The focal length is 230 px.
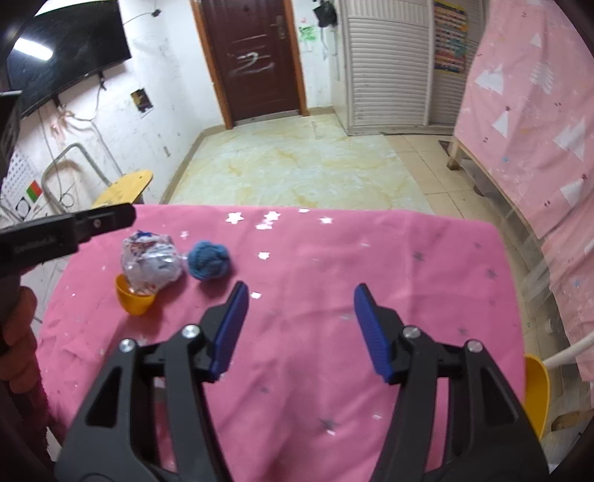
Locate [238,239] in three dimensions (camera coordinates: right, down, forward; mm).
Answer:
(-59, 5, 211)

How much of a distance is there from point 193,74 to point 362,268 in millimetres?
2530

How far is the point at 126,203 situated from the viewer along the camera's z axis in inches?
5.19

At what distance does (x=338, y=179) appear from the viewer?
57.05 inches

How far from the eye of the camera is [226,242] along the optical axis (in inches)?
8.26

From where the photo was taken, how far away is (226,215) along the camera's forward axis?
0.760 ft

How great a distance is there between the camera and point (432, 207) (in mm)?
1198

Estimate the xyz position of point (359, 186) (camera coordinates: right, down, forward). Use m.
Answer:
(0.367, -0.297, 1.383)

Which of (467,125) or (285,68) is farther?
(285,68)

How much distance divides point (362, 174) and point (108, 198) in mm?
1469

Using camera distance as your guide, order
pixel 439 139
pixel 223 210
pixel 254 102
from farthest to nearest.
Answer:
pixel 254 102 > pixel 439 139 > pixel 223 210

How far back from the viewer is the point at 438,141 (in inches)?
65.40

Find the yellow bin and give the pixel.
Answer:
(537, 393)

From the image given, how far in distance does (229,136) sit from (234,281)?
2308mm

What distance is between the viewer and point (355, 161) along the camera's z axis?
1.558 meters

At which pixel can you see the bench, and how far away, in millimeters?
(427, 267), 165 millimeters

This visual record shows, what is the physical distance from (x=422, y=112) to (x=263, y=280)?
2118 millimetres

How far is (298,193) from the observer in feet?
4.623

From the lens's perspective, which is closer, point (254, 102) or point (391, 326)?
point (391, 326)
